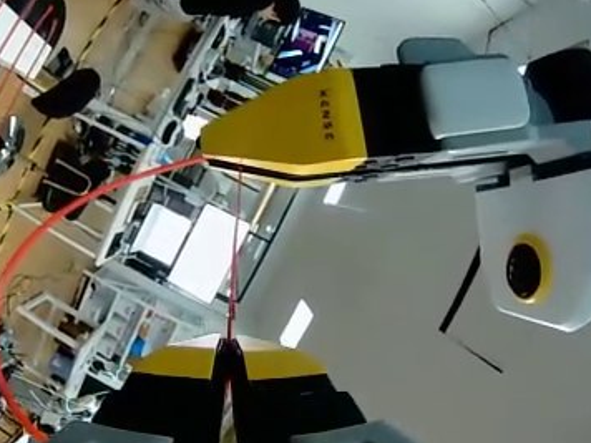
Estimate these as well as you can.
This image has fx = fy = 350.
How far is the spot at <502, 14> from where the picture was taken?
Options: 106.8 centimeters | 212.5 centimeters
212.5 centimeters
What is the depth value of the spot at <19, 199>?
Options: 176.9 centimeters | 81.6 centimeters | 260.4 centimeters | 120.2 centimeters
176.9 centimeters
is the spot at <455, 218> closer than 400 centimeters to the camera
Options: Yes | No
Yes
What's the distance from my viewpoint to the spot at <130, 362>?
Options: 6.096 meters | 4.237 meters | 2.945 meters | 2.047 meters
4.237 meters
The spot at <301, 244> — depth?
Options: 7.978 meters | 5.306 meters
5.306 meters
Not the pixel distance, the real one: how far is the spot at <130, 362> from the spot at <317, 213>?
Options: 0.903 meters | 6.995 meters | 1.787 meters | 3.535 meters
3.535 meters
